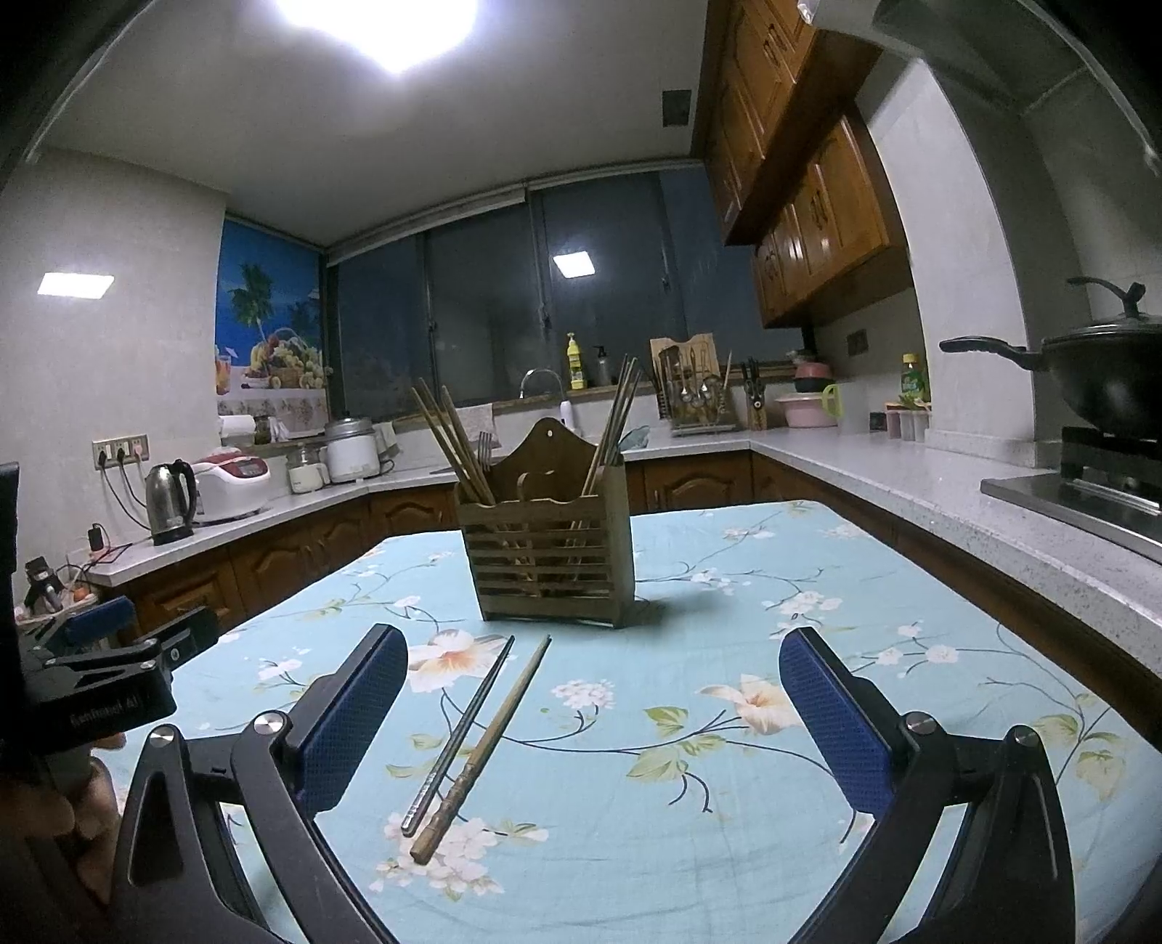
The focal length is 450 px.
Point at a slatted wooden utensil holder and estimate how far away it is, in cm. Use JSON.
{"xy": [550, 552], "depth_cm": 38.2}
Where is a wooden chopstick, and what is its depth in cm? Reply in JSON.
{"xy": [425, 847], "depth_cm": 15.2}
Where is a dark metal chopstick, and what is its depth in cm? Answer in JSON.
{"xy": [462, 729], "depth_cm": 24.8}
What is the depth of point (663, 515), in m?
0.728
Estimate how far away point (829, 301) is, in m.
1.312
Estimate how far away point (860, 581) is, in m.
0.368
